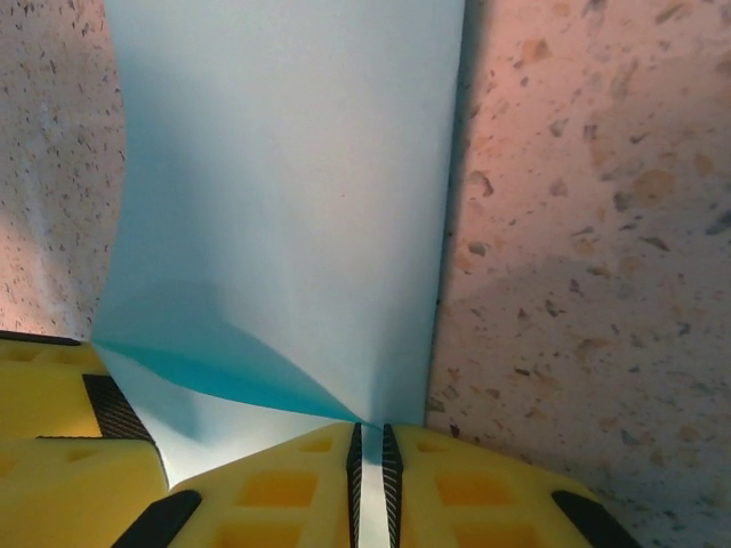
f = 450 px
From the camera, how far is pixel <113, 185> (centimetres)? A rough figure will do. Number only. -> 13
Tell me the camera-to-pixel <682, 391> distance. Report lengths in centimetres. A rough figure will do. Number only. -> 6
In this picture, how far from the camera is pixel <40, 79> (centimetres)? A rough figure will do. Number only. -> 14
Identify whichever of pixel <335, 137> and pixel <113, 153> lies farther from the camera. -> pixel <113, 153>
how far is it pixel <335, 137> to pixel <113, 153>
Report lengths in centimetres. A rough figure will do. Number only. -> 8
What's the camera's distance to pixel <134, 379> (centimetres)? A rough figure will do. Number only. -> 12
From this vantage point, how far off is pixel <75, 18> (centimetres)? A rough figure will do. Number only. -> 12
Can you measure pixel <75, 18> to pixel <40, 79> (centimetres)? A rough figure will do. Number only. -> 3
